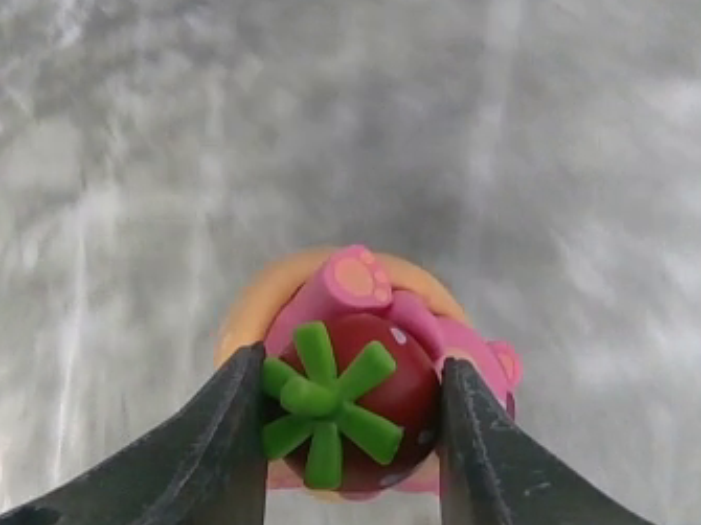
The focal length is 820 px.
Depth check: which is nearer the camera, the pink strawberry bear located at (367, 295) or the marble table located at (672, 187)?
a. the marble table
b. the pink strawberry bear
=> b
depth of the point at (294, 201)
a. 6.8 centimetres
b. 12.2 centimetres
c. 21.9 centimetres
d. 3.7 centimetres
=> c
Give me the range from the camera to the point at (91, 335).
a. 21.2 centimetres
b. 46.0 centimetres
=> a
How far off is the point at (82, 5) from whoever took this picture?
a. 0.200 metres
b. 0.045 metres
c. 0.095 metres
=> a
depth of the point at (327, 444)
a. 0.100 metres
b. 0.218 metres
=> a
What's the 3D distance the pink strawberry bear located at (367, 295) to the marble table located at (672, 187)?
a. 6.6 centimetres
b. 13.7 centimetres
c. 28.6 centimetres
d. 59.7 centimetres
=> b
